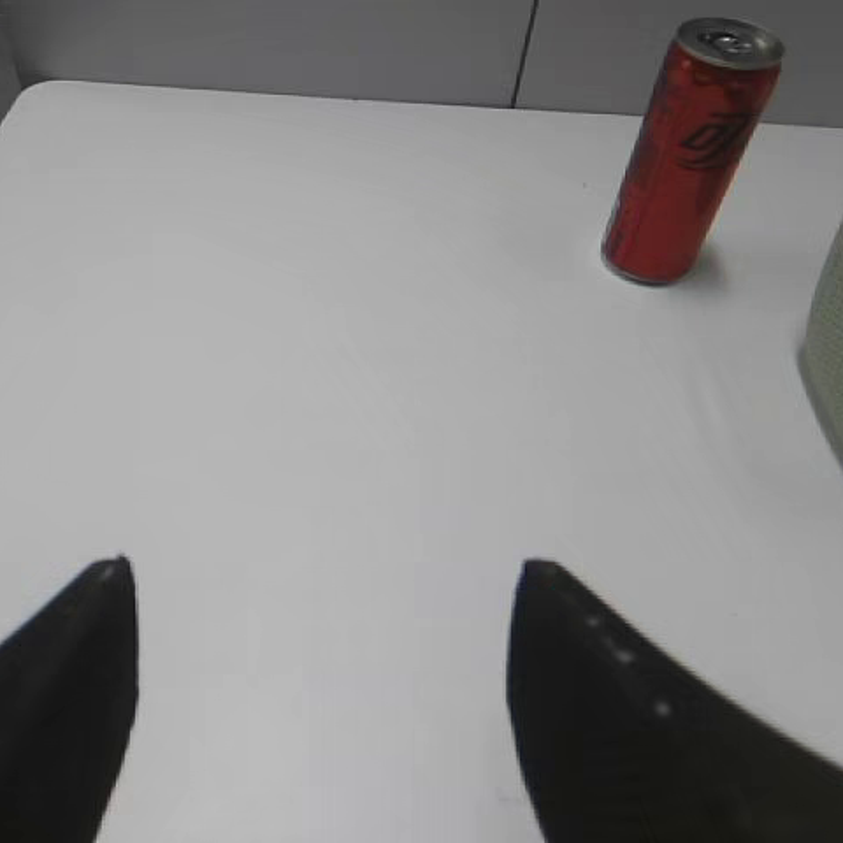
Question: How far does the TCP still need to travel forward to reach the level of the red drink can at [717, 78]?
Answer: 36.3 centimetres.

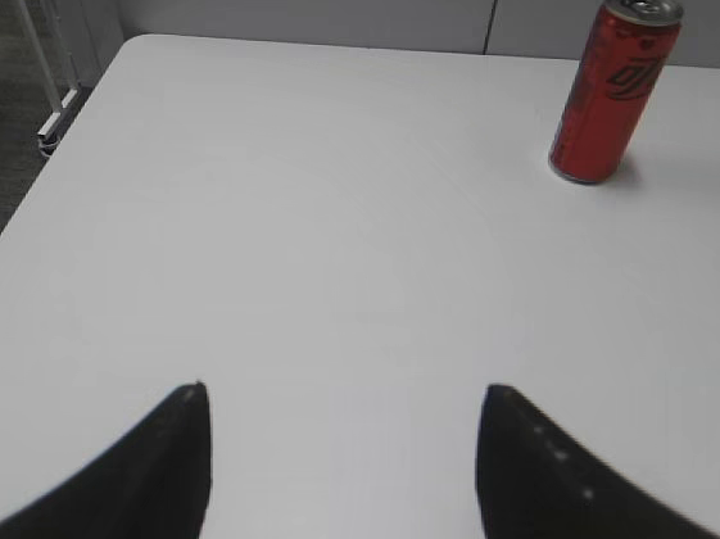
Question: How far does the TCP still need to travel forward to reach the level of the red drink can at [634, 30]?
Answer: 36.1 centimetres.

